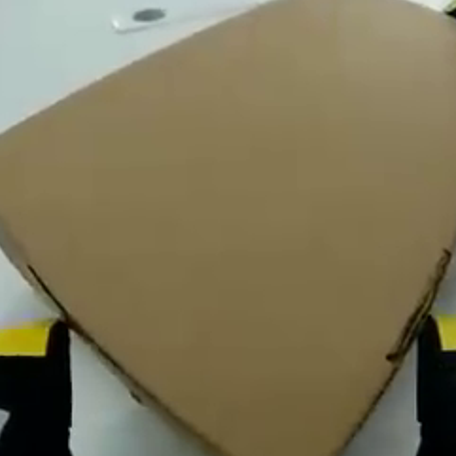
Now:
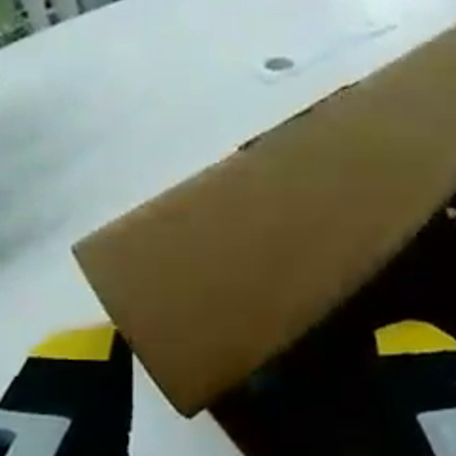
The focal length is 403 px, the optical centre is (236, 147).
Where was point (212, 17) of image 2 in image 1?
out of view
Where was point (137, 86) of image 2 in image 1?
[0, 25]
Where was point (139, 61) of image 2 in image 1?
[21, 2]
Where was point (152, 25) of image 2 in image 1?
out of view
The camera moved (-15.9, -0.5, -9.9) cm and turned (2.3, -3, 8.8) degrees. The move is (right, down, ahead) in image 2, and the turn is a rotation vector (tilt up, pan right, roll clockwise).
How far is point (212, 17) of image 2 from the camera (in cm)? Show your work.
Same point in image 1: out of view, so can't triangulate
Depth ≈ 74.2 cm
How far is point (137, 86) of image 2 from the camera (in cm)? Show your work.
Same point in image 1: (0, 25)
Lens distortion: too large to triangulate
Depth ≈ 55.9 cm
